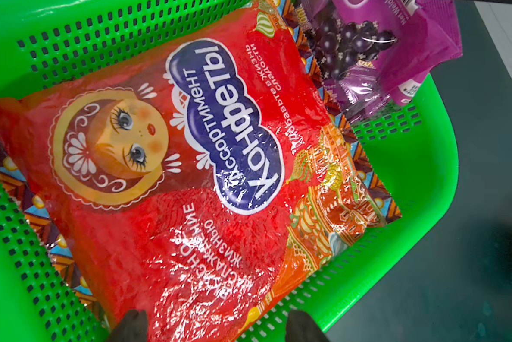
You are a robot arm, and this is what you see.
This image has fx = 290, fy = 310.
Q: left or right: which way should the purple bag at [381, 34] move to be centred horizontally in the shot?
A: left
Q: one word, left or right: which side of the red candy bag at [180, 158] is the basket at [42, 36] on in the picture?
A: left
Q: Down or up in the picture: which way must the red candy bag at [180, 158] go to end up at the purple bag at [381, 34]?
A: up
